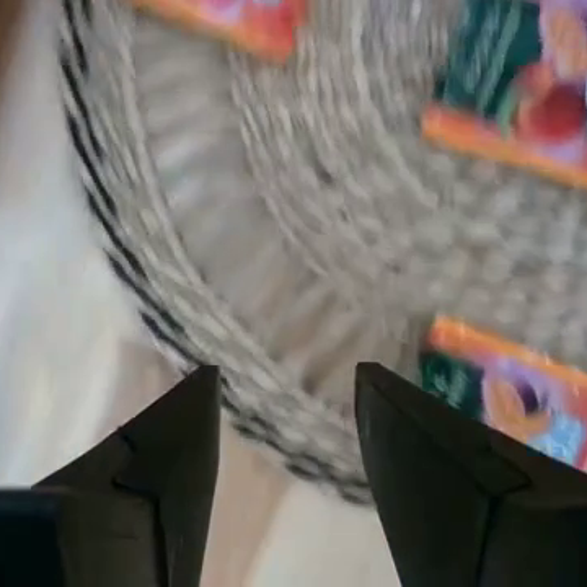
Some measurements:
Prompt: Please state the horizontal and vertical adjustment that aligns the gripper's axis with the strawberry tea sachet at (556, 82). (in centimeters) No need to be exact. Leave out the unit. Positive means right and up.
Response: (10, 6)

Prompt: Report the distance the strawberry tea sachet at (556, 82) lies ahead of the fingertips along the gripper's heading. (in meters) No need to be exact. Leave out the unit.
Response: 0.10

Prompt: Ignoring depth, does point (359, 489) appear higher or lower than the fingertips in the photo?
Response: lower

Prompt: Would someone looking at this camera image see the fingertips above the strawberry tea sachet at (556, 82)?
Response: no

